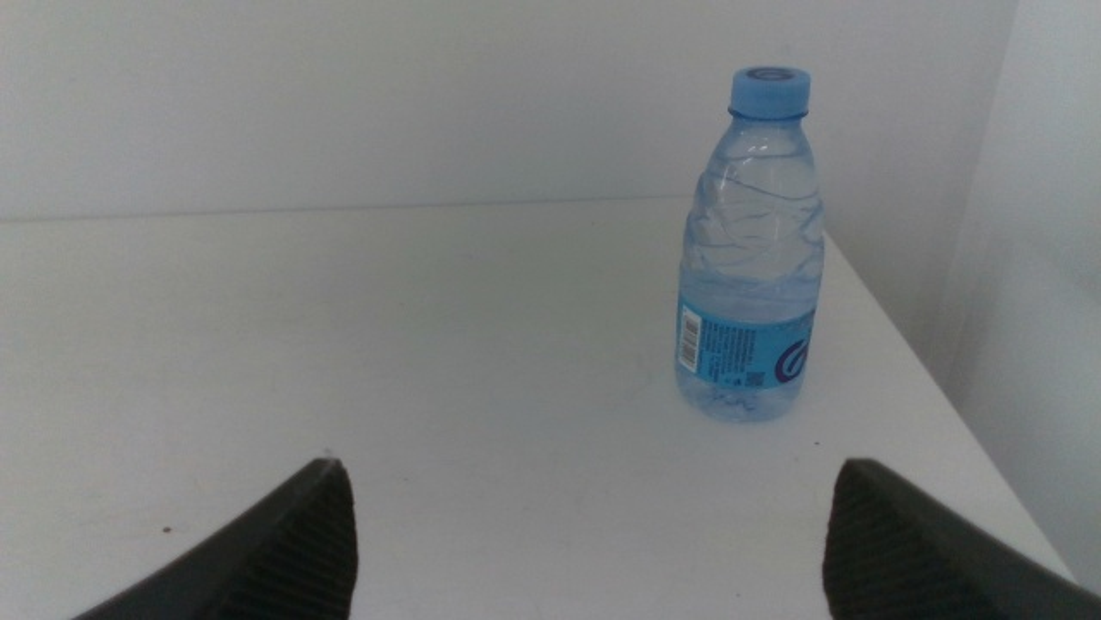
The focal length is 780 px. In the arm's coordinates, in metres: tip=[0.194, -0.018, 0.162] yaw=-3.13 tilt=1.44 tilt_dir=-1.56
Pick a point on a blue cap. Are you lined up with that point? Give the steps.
Blue cap: pixel (769, 92)
Going straight down, the gripper lands: below the image
Gap right in the image ≈ 0.083 m
Gap up in the image ≈ 0.227 m
Image right, in the arm's axes = (cos(yaw), sin(yaw)) = (cos(-3.13), sin(-3.13)) = (-1.000, -0.012)
Image up, in the arm's axes = (-sin(yaw), cos(yaw)) = (0.012, -1.000)
Move = gap right × image right + gap up × image up = 0.083 × (-1.000, -0.012) + 0.227 × (0.012, -1.000) = (-0.080, -0.228) m
Goal = tip + move = (0.194, -0.018) + (-0.080, -0.228) = (0.114, -0.246) m
Length of the move = √((-0.080)² + (-0.228)²) = 0.242 m
Lined up (within 0.02 m)? 0.242 ≥ 0.02, so no
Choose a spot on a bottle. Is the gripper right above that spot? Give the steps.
Bottle: pixel (754, 250)
Going straight down, the gripper lands: below the image
Gap right in the image ≈ 0.083 m
Gap up in the image ≈ 0.228 m
Image right, in the arm's axes = (cos(yaw), sin(yaw)) = (cos(-3.13), sin(-3.13)) = (-1.000, -0.012)
Image up, in the arm's axes = (-sin(yaw), cos(yaw)) = (0.012, -1.000)
Move = gap right × image right + gap up × image up = 0.083 × (-1.000, -0.012) + 0.228 × (0.012, -1.000) = (-0.080, -0.229) m
Goal = tip + move = (0.194, -0.018) + (-0.080, -0.229) = (0.114, -0.247) m
Length of the move = √((-0.080)² + (-0.229)²) = 0.243 m
Lined up (within 0.02 m)? 0.243 ≥ 0.02, so no
